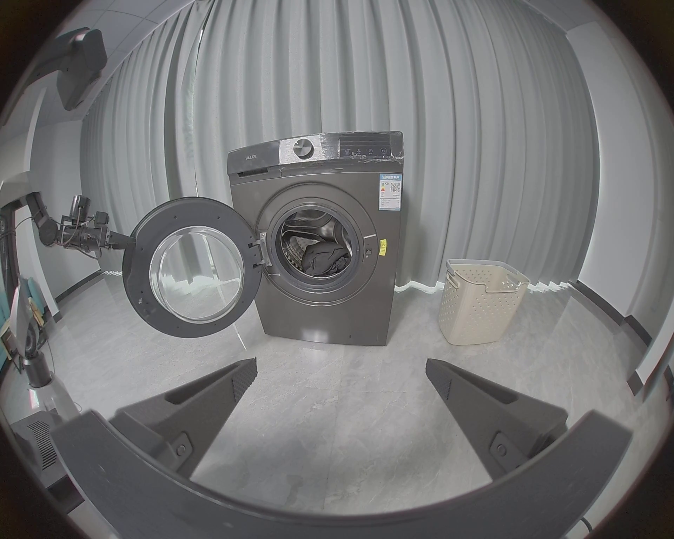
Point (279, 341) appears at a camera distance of 0.833 m.
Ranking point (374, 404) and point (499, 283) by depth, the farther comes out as point (499, 283).
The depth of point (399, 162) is 0.461 m.
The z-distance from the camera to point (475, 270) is 0.812 m.
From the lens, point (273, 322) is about 0.803 m away.
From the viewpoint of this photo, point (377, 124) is 0.832 m away.
